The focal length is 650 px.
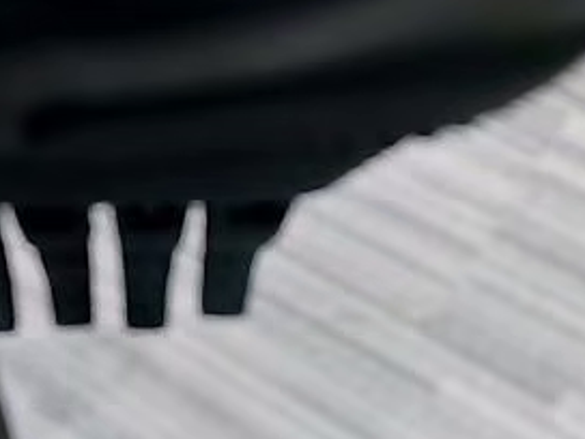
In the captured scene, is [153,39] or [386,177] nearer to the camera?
[153,39]

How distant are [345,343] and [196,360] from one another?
0.447 feet

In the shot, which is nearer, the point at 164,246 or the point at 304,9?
the point at 304,9

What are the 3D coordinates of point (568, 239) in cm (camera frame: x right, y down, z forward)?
(24.1, 2.4, 66.7)

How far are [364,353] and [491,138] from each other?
0.243 metres

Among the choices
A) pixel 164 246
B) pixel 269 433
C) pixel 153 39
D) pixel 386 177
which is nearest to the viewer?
pixel 153 39

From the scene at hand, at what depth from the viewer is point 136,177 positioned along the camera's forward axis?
0.065 m

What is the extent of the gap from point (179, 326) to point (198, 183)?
0.557 meters

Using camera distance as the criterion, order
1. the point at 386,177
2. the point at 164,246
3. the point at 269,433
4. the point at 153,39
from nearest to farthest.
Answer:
the point at 153,39 → the point at 164,246 → the point at 269,433 → the point at 386,177

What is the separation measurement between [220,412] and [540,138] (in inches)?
15.59

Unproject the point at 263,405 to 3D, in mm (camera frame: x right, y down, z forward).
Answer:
(-24, 168, 583)

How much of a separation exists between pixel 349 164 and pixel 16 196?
0.113 feet

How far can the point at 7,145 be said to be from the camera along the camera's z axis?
0.059 metres

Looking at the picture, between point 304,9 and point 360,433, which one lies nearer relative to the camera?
point 304,9

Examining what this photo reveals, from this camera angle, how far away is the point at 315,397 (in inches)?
23.27

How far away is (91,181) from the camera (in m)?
0.064

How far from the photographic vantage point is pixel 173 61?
5.8cm

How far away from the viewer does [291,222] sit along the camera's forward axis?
655 millimetres

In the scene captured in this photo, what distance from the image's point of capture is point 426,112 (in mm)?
67

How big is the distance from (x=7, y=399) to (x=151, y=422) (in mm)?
144

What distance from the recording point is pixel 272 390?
0.589m

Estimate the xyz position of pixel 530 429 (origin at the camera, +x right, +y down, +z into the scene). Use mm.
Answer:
(199, 182, 599)

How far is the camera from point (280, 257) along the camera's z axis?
2.103ft
